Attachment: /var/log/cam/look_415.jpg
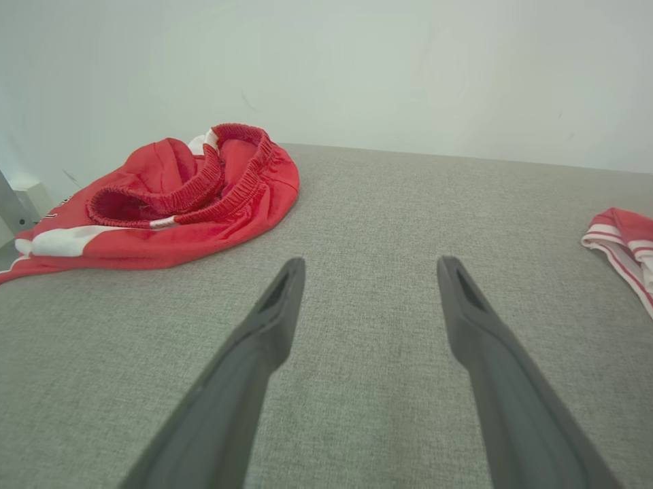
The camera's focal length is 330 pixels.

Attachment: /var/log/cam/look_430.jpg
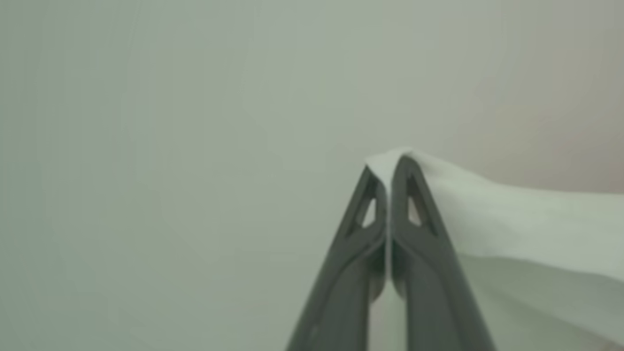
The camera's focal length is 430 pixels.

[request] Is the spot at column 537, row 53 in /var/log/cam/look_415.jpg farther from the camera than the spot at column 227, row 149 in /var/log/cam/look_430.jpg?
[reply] Yes.
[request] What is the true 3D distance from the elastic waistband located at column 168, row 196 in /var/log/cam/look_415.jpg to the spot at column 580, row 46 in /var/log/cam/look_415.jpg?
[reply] 607 mm.
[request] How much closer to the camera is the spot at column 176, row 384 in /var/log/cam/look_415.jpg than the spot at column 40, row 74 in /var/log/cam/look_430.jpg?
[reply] 110 mm.
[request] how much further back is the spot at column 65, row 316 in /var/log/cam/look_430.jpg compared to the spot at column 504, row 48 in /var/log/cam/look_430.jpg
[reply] 64 mm.
